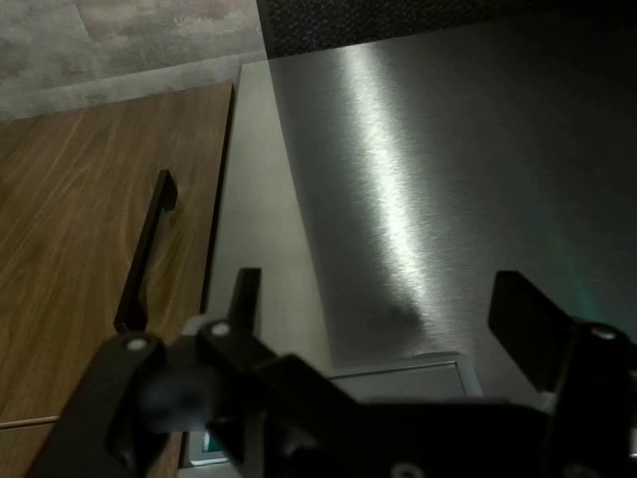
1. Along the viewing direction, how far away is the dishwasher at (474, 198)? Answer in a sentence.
That's 44.2 cm.
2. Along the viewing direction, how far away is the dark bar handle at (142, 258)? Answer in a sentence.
That's 42.1 cm.
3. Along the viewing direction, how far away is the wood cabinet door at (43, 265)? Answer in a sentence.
That's 48.2 cm.
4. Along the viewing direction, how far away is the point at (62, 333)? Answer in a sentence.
That's 40.8 cm.
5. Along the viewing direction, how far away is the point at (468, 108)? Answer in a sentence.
That's 57.1 cm.
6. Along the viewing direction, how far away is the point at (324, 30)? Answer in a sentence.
That's 81.8 cm.
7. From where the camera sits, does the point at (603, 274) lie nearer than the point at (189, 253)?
Yes.
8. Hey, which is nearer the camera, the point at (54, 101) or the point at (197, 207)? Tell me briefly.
Closer: the point at (197, 207)
